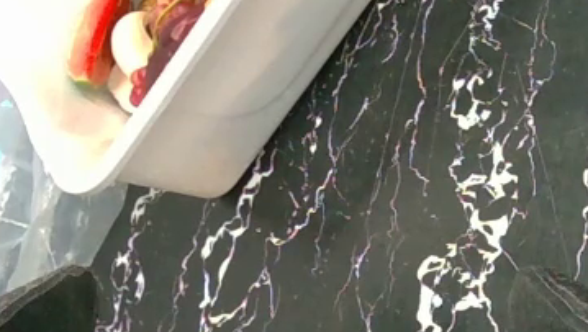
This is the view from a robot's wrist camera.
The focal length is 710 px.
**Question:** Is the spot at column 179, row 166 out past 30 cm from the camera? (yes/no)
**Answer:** Yes

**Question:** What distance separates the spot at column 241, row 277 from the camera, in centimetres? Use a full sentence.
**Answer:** The spot at column 241, row 277 is at a depth of 58.8 cm.

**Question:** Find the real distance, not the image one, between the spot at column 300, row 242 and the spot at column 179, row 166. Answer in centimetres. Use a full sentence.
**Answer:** The actual distance between the spot at column 300, row 242 and the spot at column 179, row 166 is close to 11.1 cm.

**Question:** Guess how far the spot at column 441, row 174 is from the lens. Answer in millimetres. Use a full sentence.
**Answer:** Looking through the camera, the spot at column 441, row 174 is about 498 mm away.

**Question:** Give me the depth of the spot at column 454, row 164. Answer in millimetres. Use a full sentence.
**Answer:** The distance between the lens and the spot at column 454, row 164 is 494 mm.

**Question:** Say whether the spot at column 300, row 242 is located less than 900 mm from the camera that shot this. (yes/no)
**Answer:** Yes

